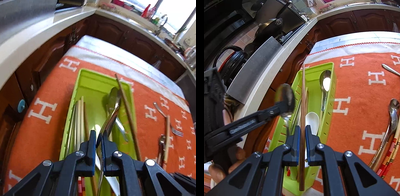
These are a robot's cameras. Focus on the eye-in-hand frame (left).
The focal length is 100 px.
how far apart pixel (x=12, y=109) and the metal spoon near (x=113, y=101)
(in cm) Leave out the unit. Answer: 23.7
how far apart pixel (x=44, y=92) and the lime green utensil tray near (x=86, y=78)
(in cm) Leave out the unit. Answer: 9.4
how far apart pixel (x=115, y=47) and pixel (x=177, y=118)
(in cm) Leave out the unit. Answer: 40.7
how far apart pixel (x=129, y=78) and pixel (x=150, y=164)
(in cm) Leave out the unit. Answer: 30.2
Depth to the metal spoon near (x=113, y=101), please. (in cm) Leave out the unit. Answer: 21.5
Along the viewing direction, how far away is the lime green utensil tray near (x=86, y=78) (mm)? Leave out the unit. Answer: 223
